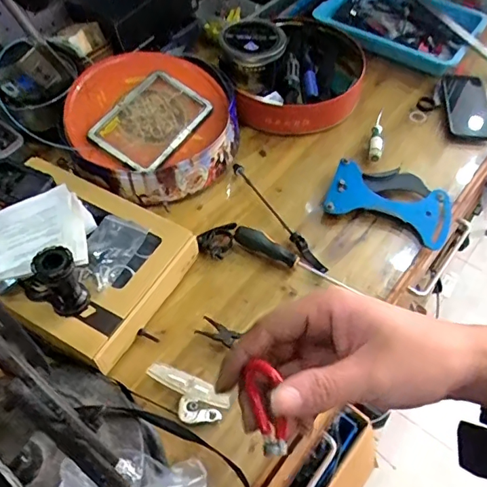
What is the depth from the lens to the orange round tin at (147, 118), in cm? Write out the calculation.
Edges: (63, 126), (238, 126)
True size across the view ≈ 28.9 cm
Size in the image = 238 - 63 = 175 px
Focal length ≈ 490 px
Distance from the camera = focal length × true size / size in the image = 490 × 28.9 / 175 = 80.9 cm
